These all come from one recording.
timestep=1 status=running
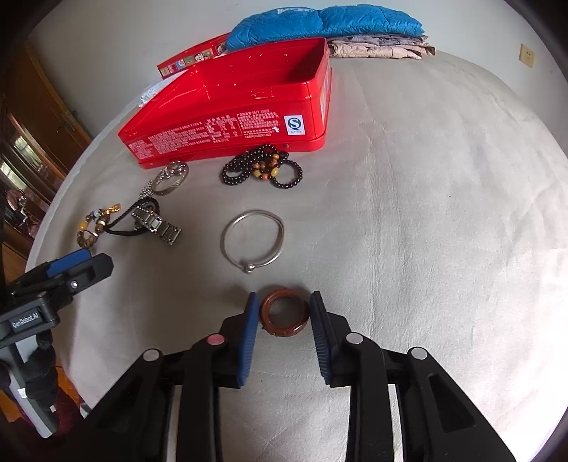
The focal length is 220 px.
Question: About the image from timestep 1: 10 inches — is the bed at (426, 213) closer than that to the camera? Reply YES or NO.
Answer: YES

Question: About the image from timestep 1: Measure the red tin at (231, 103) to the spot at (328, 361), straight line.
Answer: 7.3 inches

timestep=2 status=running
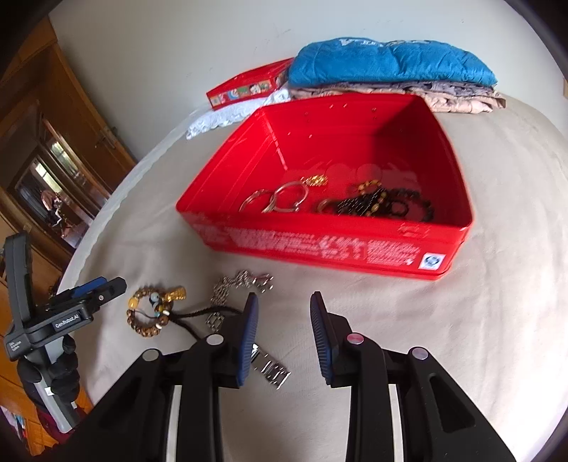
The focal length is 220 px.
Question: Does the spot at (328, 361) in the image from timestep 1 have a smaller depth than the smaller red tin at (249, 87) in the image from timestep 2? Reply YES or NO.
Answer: YES

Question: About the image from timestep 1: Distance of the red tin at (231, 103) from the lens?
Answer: 5.9 inches

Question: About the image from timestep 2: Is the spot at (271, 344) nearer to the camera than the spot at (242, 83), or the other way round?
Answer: the spot at (271, 344)

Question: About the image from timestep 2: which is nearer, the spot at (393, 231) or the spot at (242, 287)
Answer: the spot at (393, 231)

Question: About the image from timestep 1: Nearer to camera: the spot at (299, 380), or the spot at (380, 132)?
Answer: the spot at (299, 380)

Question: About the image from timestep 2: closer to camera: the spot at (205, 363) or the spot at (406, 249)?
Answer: the spot at (205, 363)

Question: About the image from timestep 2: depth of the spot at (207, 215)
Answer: 6.9 inches

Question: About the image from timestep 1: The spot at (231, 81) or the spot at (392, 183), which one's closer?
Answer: the spot at (392, 183)

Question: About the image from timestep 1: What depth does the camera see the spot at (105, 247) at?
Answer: 7.6 inches

